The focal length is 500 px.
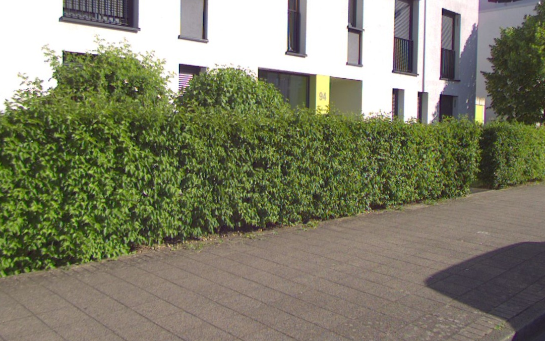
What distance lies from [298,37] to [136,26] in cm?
483

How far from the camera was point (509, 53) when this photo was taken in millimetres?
18354

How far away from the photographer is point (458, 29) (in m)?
18.3

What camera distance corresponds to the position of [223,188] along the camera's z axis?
19.7 feet

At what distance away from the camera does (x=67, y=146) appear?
15.1ft

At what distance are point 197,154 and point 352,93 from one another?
957cm

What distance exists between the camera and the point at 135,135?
202 inches

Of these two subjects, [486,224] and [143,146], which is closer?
[143,146]

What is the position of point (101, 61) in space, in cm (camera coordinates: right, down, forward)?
(-214, -132, 605)

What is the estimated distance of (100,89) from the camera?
5.64m

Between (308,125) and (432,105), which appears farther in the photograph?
(432,105)

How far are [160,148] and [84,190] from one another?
932 mm

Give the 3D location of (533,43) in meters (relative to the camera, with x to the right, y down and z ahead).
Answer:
(9.17, -4.36, 18.29)

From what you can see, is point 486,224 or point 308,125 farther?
point 486,224

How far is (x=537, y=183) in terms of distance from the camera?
1267cm

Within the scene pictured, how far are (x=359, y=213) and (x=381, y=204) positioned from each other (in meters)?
1.21

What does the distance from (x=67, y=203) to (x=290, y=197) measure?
3174mm

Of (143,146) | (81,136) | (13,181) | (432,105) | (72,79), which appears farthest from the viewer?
(432,105)

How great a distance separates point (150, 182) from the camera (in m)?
5.33

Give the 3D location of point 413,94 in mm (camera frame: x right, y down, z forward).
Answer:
(4417, -2332, 16093)

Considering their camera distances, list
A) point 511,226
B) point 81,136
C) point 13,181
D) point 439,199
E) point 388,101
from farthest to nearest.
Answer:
point 388,101, point 439,199, point 511,226, point 81,136, point 13,181

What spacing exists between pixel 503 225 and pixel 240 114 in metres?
4.19

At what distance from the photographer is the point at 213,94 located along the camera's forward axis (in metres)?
7.34
